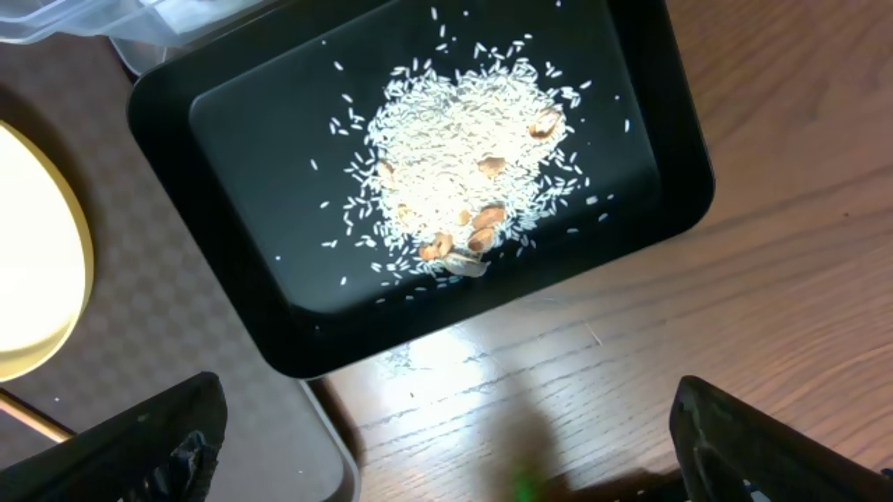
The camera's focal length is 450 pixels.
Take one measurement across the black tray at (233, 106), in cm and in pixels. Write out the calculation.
True size ≈ 27.3 cm
Opposite edges: (193, 234), (673, 42)
Size in the image = √((673 − 193)² + (234 − 42)²) = 517 px
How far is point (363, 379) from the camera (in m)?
0.315
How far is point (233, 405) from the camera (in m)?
0.318
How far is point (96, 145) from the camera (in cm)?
27.1
